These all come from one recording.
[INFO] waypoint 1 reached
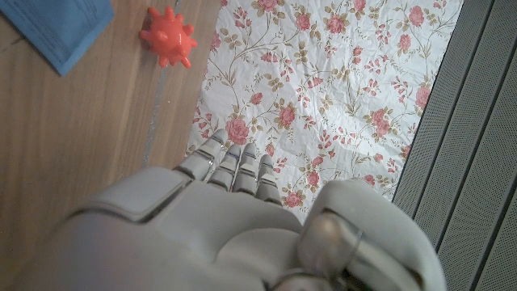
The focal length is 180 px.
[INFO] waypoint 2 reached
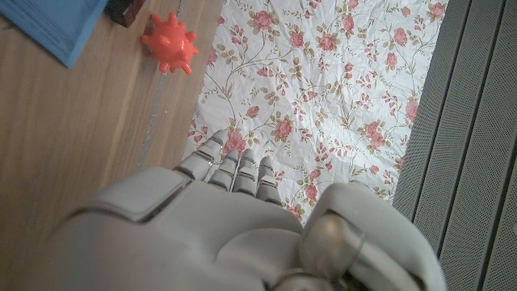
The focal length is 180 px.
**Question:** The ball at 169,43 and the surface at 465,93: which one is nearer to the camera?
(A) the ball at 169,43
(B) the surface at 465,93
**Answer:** (A) the ball at 169,43

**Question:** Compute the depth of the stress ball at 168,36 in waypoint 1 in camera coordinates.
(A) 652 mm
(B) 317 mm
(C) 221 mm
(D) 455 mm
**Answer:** (C) 221 mm

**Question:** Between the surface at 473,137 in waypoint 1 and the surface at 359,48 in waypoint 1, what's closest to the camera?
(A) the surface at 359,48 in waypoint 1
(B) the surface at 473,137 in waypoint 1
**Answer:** (A) the surface at 359,48 in waypoint 1

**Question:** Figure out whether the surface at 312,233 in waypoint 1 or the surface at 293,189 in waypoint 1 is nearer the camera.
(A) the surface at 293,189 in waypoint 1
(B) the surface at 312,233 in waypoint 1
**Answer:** (B) the surface at 312,233 in waypoint 1

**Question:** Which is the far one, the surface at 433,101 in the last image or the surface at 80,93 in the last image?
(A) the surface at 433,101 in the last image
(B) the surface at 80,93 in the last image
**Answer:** (A) the surface at 433,101 in the last image

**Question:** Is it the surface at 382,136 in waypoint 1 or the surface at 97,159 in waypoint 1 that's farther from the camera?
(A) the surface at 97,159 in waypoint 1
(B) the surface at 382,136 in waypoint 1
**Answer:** (B) the surface at 382,136 in waypoint 1

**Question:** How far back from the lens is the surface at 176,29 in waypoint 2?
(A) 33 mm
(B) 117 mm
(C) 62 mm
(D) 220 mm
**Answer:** (D) 220 mm

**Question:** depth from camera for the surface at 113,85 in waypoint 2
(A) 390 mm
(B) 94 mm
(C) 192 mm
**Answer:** (C) 192 mm

